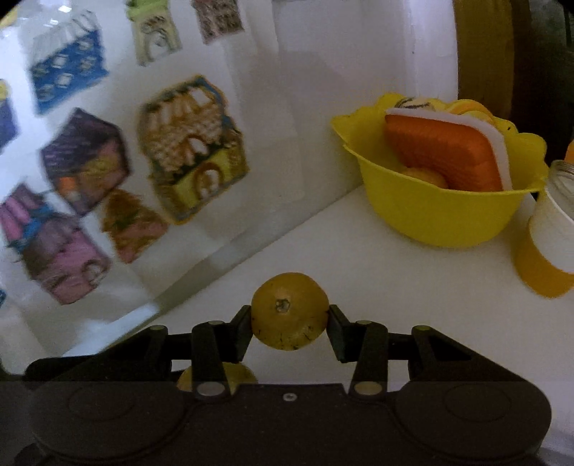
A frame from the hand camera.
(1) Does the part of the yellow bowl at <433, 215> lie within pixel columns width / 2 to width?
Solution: yes
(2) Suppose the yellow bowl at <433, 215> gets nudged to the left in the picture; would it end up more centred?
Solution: yes
